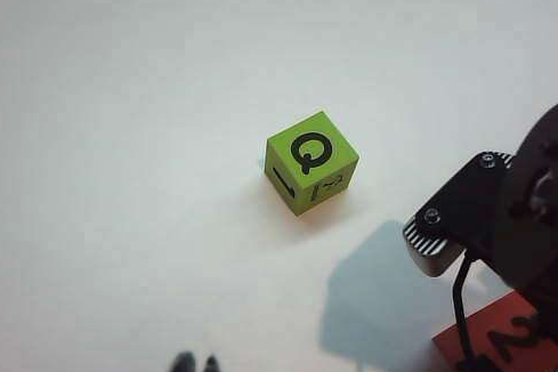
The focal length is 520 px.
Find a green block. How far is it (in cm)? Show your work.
Pixel: (312, 161)
Edge pixels: (273, 182), (346, 141)
Apparent span = √((346 − 273)² + (182 − 141)²) = 84 px
True span ≈ 6.7 cm
Distance from the camera = focal length × true span ÷ apparent span = 520 × 6.7 ÷ 84 = 41.5 cm
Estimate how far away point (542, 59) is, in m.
0.501
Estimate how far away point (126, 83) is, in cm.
48.8
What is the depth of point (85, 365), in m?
0.367
